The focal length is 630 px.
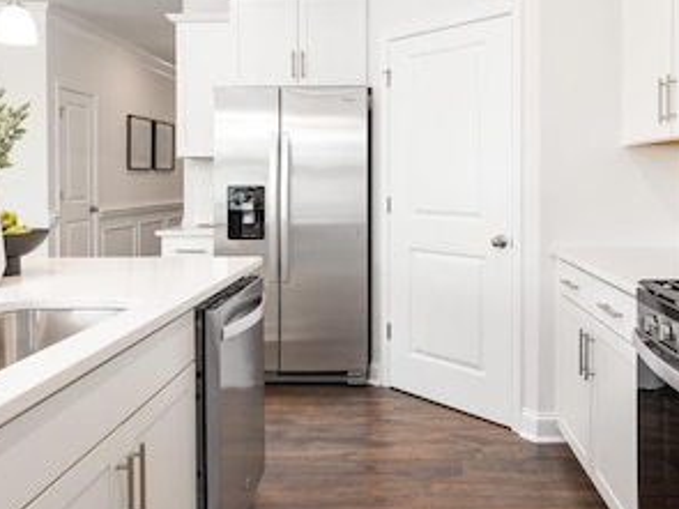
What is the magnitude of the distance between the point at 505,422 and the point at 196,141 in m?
2.82

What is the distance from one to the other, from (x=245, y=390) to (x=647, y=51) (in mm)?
2056

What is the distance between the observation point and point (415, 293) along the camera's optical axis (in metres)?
3.57

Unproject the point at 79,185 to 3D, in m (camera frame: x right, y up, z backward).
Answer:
(-2.39, 0.68, -6.08)

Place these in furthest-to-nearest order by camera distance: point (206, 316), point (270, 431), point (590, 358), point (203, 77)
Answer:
point (203, 77) > point (270, 431) > point (590, 358) > point (206, 316)

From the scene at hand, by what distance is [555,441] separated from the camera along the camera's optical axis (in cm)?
296

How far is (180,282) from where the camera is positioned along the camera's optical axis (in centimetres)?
202

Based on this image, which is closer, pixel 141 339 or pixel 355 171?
pixel 141 339

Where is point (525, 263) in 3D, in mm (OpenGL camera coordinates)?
(898, -34, -2979)

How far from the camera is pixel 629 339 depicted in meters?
1.90

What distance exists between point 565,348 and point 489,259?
0.59 meters

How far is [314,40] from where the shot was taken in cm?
400

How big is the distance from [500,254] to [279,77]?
75.9 inches

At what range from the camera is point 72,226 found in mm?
5966

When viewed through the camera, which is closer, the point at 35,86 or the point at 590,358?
the point at 590,358

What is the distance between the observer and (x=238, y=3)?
13.3ft

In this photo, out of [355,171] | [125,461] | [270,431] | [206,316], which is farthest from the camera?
[355,171]

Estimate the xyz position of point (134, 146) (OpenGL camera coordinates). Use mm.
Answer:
(-2233, 1229, -7100)

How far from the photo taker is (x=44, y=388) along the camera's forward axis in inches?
42.2

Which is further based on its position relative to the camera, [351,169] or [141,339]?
[351,169]

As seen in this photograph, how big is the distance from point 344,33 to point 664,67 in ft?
7.15

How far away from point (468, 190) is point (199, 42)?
237cm

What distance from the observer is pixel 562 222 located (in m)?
2.90
